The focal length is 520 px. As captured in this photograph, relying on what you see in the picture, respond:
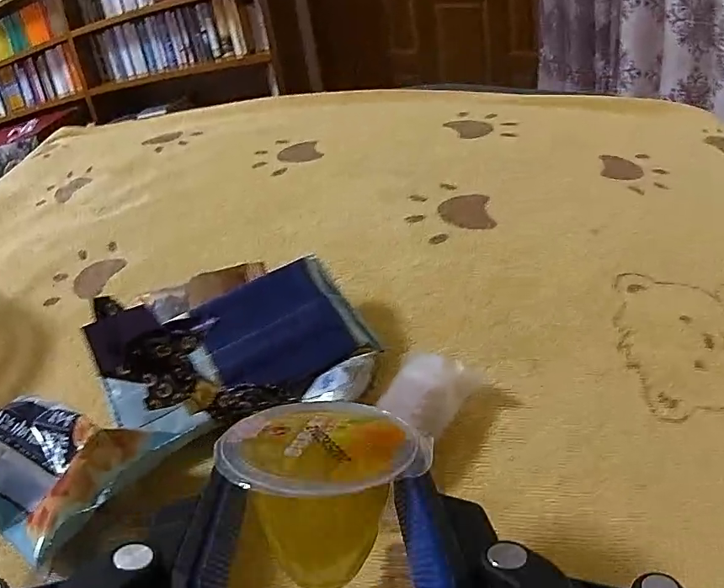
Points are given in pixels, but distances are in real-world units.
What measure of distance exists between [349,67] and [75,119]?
1.085 metres

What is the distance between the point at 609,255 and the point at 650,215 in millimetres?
63

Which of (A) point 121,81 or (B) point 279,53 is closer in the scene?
(B) point 279,53

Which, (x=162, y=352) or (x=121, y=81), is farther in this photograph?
(x=121, y=81)

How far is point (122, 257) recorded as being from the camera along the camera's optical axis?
332mm

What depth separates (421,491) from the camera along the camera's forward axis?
0.098 meters

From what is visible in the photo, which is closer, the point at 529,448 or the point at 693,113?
the point at 529,448

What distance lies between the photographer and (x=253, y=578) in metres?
0.159

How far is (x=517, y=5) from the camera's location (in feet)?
4.761

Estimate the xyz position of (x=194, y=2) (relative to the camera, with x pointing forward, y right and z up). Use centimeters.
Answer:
(149.9, -54.8, 100.7)

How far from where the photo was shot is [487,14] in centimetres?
150.0

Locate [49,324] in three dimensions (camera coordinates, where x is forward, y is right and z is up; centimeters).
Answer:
(28.5, -19.7, -1.7)

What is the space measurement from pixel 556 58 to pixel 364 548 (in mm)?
1487

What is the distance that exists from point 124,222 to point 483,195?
0.266m

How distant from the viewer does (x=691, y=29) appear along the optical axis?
666 millimetres

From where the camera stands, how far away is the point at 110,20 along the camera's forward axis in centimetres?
153.4

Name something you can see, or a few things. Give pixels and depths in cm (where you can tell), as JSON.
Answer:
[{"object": "light-blue snack bag", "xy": [55, 470], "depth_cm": 15.0}, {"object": "bookshelf", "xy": [123, 7], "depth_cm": 153.3}, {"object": "clear plastic wrapper", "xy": [426, 386]}, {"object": "yellow jelly cup", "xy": [321, 487], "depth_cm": 10.2}, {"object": "dark-blue packet", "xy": [283, 331], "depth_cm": 22.1}]

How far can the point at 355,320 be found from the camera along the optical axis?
0.230 meters
